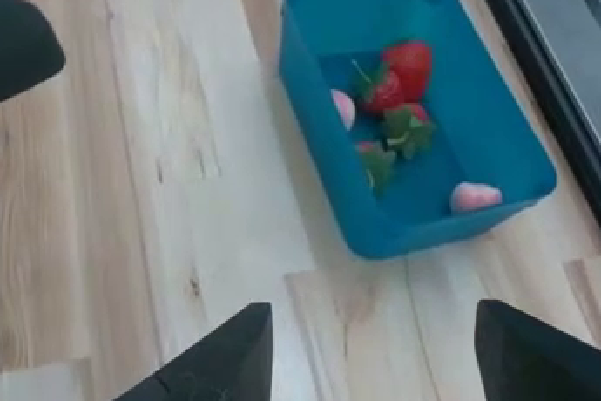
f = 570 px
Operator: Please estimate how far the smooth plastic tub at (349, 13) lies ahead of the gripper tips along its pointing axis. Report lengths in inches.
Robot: 13
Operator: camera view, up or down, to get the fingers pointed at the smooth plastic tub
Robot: up
